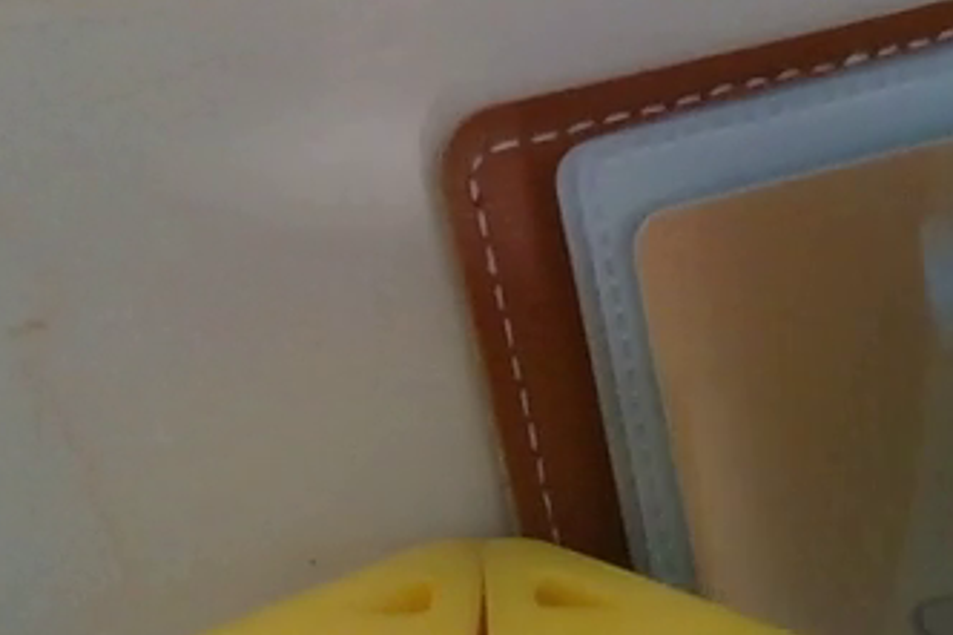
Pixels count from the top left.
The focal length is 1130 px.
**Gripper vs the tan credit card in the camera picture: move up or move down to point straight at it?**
Up.

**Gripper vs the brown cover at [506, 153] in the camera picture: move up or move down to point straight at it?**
Up.

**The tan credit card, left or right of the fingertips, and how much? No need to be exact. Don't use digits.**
Three centimetres to the right.

